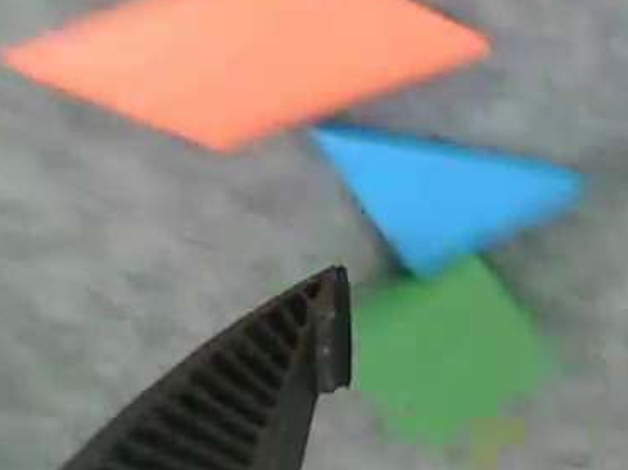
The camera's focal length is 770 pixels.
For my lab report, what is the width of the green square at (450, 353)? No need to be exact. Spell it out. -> Four centimetres.
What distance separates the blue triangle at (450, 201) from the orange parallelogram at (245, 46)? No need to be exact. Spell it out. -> Five centimetres.
